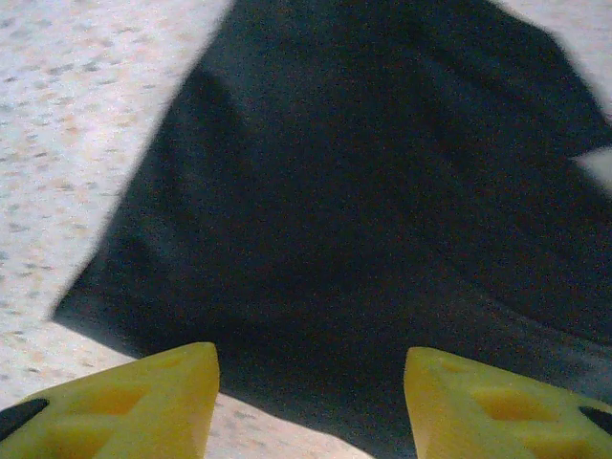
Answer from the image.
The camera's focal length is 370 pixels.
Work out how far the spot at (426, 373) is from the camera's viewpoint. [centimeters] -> ~8 centimeters
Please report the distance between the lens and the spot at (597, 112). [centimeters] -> ~20 centimeters
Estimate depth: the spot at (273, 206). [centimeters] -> ~15 centimeters
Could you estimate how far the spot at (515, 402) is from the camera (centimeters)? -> ~7 centimeters
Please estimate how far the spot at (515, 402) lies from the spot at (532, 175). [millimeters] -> ~150 millimeters
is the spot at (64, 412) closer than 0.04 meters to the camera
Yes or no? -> No
